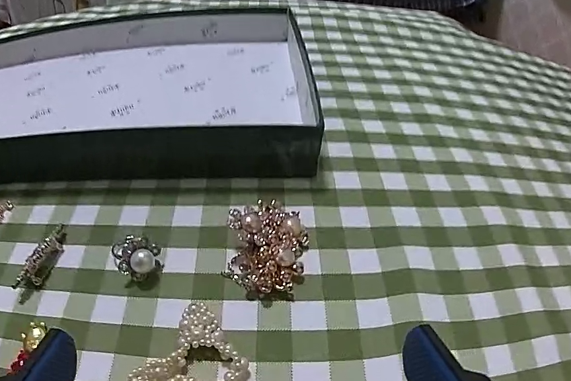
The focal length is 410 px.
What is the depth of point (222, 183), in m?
0.225
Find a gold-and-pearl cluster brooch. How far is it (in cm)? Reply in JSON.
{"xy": [269, 254], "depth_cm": 17.4}
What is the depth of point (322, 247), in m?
0.191
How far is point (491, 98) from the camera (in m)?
0.301
